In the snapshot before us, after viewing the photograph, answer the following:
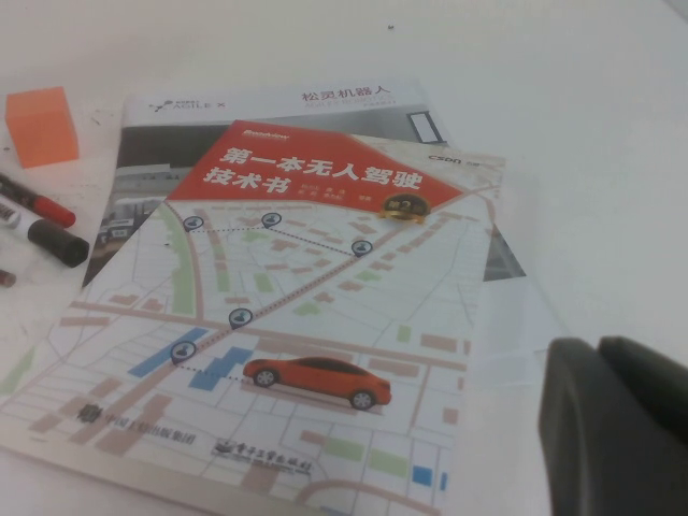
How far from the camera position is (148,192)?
0.40 m

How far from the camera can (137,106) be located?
48.1cm

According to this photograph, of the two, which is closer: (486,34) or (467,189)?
(467,189)

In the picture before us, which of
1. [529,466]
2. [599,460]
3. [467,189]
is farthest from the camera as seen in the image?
[467,189]

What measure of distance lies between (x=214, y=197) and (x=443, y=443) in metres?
0.19

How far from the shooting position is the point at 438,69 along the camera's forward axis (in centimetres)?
52.4

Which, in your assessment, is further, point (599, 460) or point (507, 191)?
point (507, 191)

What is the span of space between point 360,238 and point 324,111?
0.18 meters

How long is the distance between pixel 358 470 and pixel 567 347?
5.32 inches

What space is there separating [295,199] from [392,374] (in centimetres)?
13.1

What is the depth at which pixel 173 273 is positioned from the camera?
0.31m

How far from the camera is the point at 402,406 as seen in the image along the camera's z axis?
249 millimetres

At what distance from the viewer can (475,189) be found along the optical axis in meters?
0.35

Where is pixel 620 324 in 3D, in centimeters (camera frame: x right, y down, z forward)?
(13.4, 2.8, 30.7)

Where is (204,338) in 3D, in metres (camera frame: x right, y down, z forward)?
(-0.056, 0.031, 0.279)

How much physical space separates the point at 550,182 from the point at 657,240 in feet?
0.23

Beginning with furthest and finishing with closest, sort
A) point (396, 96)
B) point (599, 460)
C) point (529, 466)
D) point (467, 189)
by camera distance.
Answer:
point (396, 96), point (467, 189), point (529, 466), point (599, 460)

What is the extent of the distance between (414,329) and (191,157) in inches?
8.53

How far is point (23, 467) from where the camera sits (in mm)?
253

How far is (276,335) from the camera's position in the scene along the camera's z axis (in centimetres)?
27.9

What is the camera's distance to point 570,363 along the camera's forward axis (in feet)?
0.34

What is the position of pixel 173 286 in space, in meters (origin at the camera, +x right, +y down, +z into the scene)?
(-0.076, 0.010, 0.305)

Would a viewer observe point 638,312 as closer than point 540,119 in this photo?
Yes
